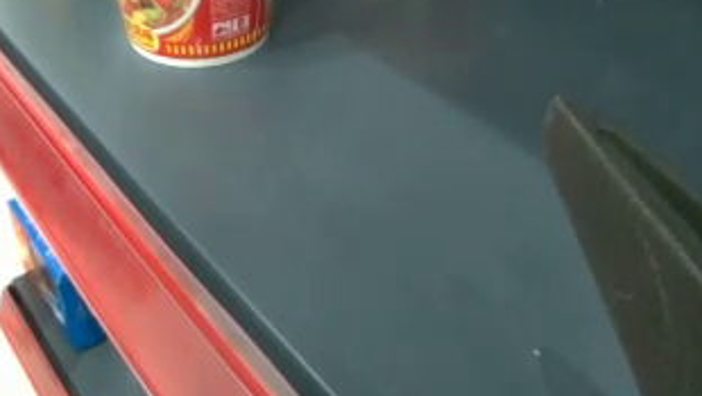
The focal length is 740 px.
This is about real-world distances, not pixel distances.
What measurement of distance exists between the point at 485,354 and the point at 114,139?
0.144 metres

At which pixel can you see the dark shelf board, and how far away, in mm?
[485,204], 247 mm

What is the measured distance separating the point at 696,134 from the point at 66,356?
53.8cm

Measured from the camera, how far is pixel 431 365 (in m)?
0.202

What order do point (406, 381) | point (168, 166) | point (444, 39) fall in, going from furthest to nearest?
point (444, 39) → point (168, 166) → point (406, 381)

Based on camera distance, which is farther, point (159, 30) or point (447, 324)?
point (159, 30)

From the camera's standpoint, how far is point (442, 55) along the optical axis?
31.1cm

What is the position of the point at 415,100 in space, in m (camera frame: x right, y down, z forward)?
(0.023, -0.037, 0.287)

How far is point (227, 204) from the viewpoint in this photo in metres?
0.242

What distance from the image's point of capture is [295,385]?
19.7 cm

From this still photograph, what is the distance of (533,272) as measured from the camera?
0.745 feet

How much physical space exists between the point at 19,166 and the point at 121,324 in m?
0.089

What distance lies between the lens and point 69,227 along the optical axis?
0.256 meters

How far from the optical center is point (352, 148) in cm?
26.5

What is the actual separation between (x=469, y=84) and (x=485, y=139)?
0.032 m

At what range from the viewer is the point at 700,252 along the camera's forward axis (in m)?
0.097

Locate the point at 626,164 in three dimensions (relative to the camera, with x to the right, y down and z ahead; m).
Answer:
(0.038, -0.005, 0.112)

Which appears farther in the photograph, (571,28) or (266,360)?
(571,28)
